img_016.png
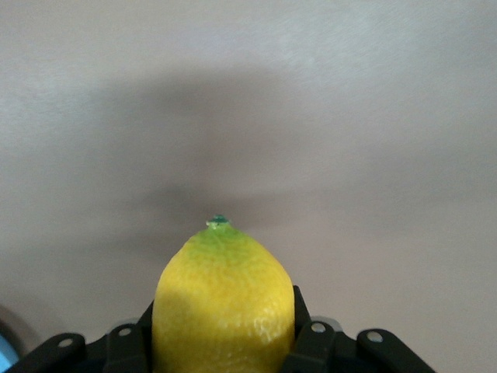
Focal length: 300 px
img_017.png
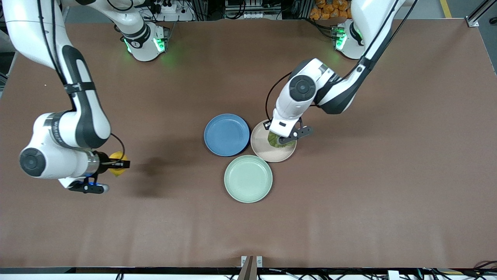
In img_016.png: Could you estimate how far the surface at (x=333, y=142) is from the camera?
approximately 25.1 cm
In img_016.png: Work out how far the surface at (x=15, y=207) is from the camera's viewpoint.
approximately 28.8 cm
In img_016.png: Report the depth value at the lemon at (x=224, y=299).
approximately 10.7 cm
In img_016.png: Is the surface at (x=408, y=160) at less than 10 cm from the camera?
no
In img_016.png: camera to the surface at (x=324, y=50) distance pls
approximately 22.5 cm
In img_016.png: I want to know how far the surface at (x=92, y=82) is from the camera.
approximately 24.2 cm
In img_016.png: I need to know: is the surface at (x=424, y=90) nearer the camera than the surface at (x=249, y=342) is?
no
